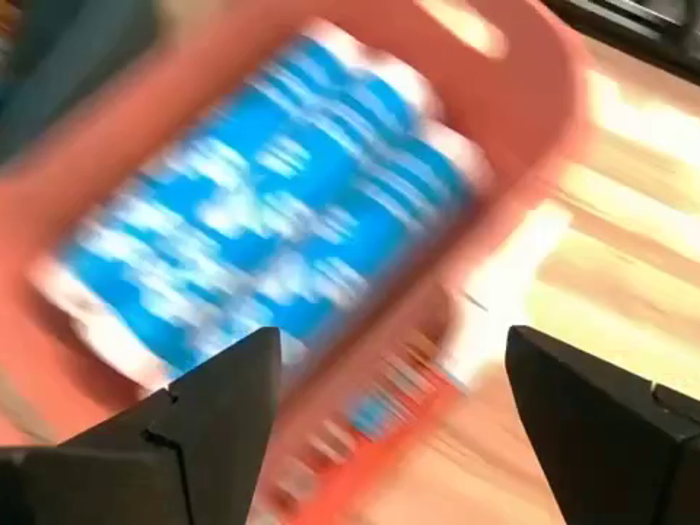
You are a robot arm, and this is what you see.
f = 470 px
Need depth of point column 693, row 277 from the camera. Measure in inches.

11.7 inches.

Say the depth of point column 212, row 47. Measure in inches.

10.5 inches.

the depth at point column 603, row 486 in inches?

2.9 inches.

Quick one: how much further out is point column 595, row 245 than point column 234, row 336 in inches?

2.4 inches.

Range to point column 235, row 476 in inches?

3.0 inches.

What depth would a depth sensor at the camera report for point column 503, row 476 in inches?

10.7 inches.

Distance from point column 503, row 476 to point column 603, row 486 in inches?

8.8 inches.

